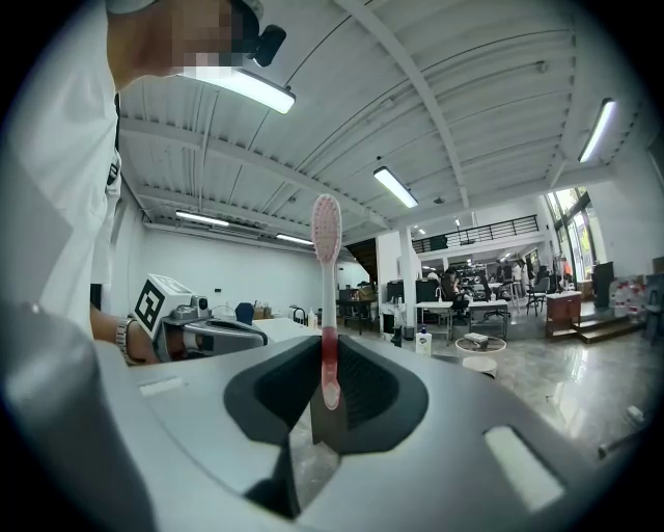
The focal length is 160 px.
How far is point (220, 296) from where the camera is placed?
12.559ft

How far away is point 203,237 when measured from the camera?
3.712 m

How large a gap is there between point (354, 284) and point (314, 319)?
135.30 inches

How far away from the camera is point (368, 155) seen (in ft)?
5.990

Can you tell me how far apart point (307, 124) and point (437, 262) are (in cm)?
771.4

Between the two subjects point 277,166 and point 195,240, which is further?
point 195,240

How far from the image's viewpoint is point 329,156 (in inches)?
73.41

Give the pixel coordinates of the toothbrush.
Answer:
(329,292)

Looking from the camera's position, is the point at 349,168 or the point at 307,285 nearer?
the point at 349,168

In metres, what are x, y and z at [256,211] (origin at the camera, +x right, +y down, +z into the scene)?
(-1.715, -1.136, 3.283)

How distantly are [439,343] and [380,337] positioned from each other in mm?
1280

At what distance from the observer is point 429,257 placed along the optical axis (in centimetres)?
694.6

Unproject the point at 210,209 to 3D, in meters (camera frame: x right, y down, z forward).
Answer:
(-2.516, -1.072, 2.669)

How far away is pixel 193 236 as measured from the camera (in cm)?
353.4

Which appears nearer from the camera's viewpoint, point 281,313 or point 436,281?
point 436,281

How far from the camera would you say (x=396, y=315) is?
117.79 inches

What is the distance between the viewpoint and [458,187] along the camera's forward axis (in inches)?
82.81

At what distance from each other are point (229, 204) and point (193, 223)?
1748mm
